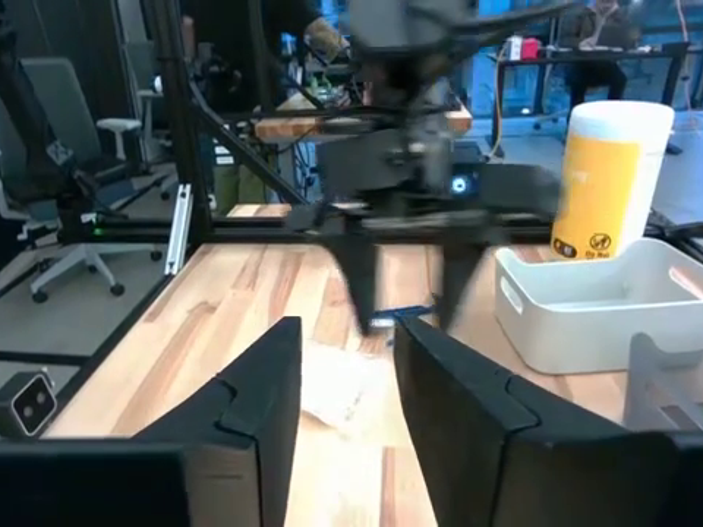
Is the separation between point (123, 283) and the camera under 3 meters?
yes

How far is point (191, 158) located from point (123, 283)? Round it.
About 1.9 meters.

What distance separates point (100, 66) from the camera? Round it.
It's roughly 2.8 meters from the lens.

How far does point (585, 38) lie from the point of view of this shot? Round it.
Depth: 3.8 meters.

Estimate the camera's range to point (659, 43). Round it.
The camera is 4.0 meters from point (659, 43).

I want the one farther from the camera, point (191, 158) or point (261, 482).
Point (191, 158) sits farther back.

